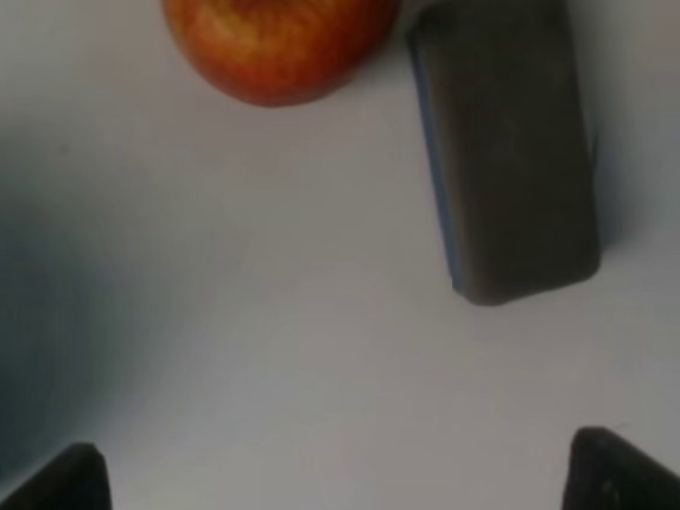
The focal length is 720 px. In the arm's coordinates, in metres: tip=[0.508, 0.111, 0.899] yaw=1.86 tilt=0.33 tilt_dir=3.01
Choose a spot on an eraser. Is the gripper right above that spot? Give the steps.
Eraser: pixel (508, 148)
Going straight down, the gripper lands at: (260, 328)
Offset right in the image ≈ 0.088 m
Offset up in the image ≈ 0.065 m
Image right, in the arm's axes = (cos(yaw), sin(yaw)) = (cos(1.86), sin(1.86)) = (-0.285, 0.958)
Image up, in the arm's axes = (-sin(yaw), cos(yaw)) = (-0.958, -0.285)
Move = offset right × image right + offset up × image up = 0.088 × (-0.285, 0.958) + 0.065 × (-0.958, -0.285) = (-0.087, 0.066) m
Goal = tip + move = (0.508, 0.111) + (-0.087, 0.066) = (0.421, 0.177) m
Distance to move = √((-0.087)² + 0.066²) = 0.109 m
Lined up (within 0.02 m)? 0.109 ≥ 0.02, so no
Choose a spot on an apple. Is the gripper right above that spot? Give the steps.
Apple: pixel (277, 42)
Going straight down, the gripper lands at: (260, 328)
Offset right in the image ≈ 0.002 m
Offset up in the image ≈ 0.092 m
Image right, in the arm's axes = (cos(yaw), sin(yaw)) = (cos(1.86), sin(1.86)) = (-0.285, 0.958)
Image up, in the arm's axes = (-sin(yaw), cos(yaw)) = (-0.958, -0.285)
Move = offset right × image right + offset up × image up = 0.002 × (-0.285, 0.958) + 0.092 × (-0.958, -0.285) = (-0.089, -0.024) m
Goal = tip + move = (0.508, 0.111) + (-0.089, -0.024) = (0.419, 0.087) m
Distance to move = √((-0.089)² + (-0.024)²) = 0.092 m
Lined up (within 0.02 m)? 0.092 ≥ 0.02, so no
